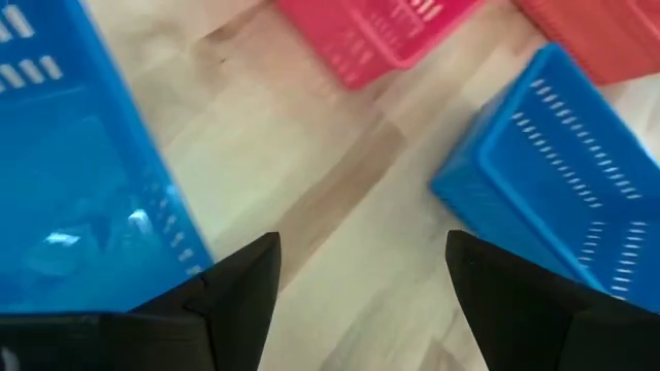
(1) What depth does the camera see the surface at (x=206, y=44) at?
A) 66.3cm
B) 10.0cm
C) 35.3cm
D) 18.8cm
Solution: D
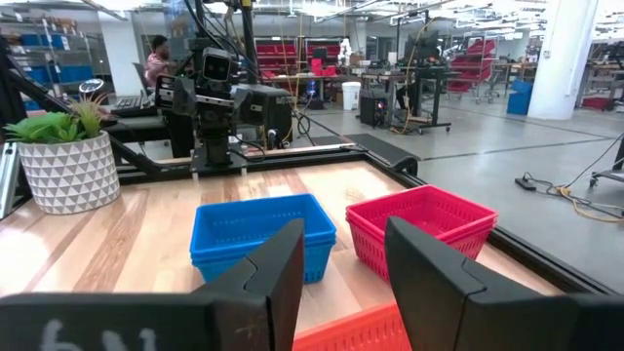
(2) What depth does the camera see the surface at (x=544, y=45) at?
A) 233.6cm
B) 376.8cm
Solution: B
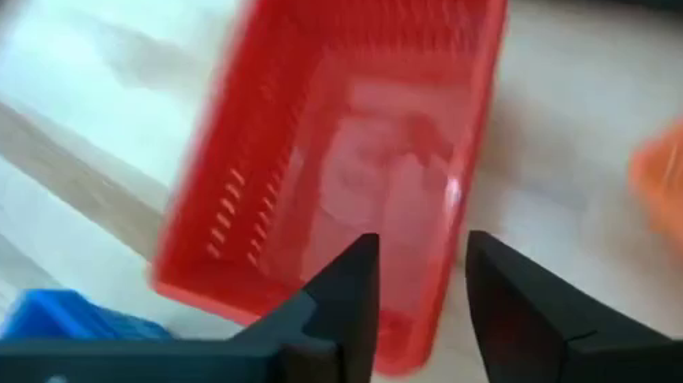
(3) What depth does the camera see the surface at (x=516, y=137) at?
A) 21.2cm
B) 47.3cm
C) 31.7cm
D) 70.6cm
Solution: A
